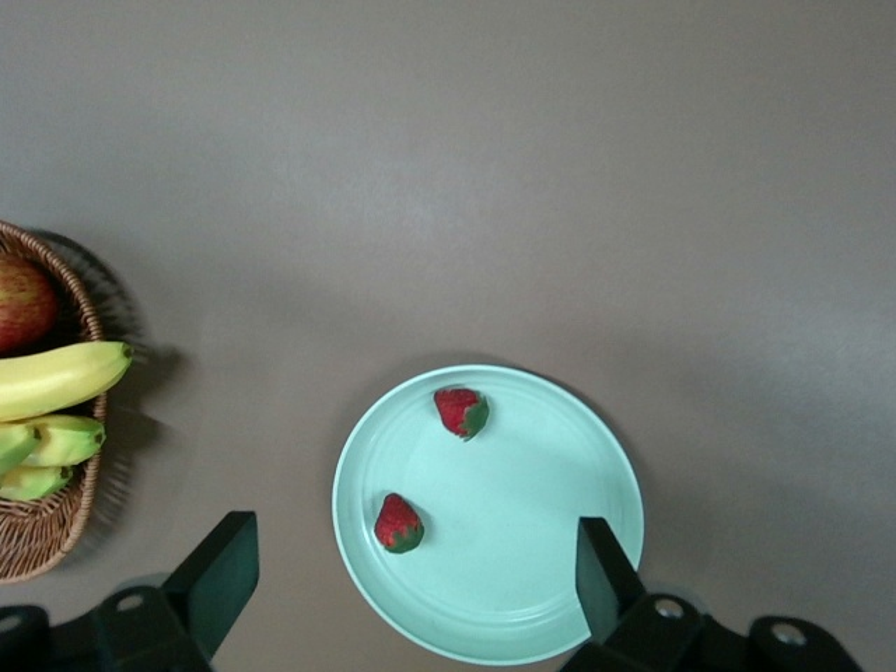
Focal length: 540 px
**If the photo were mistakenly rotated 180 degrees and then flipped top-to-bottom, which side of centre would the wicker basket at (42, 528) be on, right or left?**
right

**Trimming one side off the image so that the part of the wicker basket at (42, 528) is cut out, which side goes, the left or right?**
left

